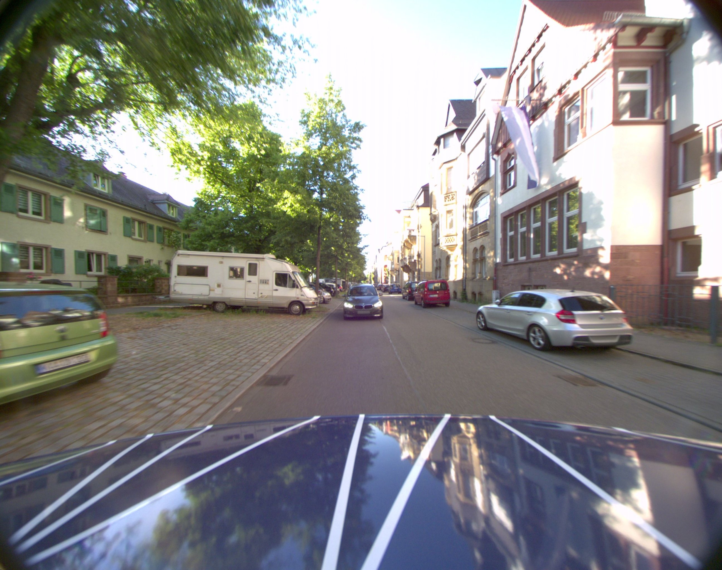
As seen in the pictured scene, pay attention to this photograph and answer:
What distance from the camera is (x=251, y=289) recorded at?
12.0 m

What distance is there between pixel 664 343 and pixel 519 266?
6.68 metres

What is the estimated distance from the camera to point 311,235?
15.2 m

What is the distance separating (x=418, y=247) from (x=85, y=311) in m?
33.3

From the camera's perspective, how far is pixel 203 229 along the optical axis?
18419 mm

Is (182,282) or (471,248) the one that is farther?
(471,248)

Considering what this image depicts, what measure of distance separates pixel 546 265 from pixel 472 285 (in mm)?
7003

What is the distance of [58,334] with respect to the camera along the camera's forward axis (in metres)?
3.07

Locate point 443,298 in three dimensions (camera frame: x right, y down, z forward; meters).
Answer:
(5.18, 0.67, 16.15)

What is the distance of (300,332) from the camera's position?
9.05 metres

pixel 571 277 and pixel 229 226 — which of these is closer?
pixel 571 277

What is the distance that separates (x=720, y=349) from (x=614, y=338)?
2.66m

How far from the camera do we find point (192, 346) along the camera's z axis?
6.48 meters

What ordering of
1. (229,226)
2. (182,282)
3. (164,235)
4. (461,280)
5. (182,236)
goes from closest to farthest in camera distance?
(182,282) → (229,226) → (461,280) → (164,235) → (182,236)

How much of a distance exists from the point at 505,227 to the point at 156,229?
2483cm

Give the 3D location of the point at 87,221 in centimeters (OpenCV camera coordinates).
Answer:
(-1625, -390, 1500)

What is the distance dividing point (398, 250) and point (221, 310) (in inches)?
1631

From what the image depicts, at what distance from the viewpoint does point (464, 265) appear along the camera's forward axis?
18.9 meters

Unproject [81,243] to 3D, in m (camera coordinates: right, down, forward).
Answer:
(-16.30, -2.58, 14.70)

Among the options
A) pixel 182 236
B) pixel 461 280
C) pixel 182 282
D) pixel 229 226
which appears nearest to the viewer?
pixel 182 282

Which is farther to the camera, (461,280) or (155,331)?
(461,280)

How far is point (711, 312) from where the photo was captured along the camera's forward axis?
266 inches

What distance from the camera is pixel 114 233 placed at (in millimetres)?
16677
